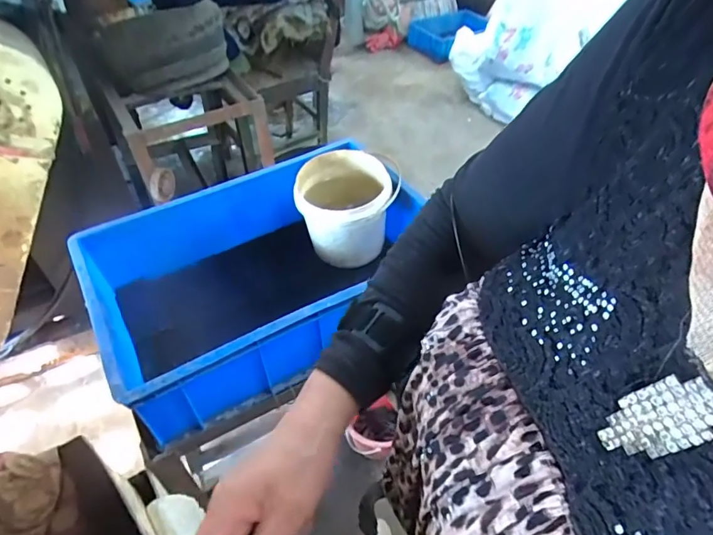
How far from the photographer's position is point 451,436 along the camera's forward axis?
222 millimetres

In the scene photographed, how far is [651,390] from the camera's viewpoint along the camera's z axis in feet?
0.540

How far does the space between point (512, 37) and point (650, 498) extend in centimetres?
281.2

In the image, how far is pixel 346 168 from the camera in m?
0.853

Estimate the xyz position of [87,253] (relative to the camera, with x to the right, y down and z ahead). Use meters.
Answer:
(-0.422, -0.022, 0.739)

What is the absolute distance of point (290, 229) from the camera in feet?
3.019

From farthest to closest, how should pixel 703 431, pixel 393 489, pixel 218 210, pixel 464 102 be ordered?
1. pixel 464 102
2. pixel 218 210
3. pixel 393 489
4. pixel 703 431

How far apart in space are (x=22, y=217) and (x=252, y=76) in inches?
31.71

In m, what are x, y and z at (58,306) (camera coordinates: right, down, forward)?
(-0.915, 0.120, 1.444)

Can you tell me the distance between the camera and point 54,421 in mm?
1226

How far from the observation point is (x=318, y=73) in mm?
1865

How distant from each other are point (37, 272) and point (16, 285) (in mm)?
165

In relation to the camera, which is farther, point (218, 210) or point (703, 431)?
point (218, 210)

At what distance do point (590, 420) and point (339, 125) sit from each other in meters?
2.216

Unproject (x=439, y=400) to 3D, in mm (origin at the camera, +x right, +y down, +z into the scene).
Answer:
(42, 67, 237)

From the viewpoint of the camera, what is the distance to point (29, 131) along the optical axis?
3.130ft

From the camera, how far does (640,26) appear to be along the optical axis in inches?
8.56

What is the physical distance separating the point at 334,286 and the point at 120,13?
1.040 meters

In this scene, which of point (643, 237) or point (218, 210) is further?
point (218, 210)

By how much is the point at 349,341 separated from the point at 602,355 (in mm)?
188

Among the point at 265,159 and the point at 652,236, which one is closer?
the point at 652,236

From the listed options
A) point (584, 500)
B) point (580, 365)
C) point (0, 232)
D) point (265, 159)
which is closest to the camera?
point (584, 500)

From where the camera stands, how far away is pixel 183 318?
2.586ft
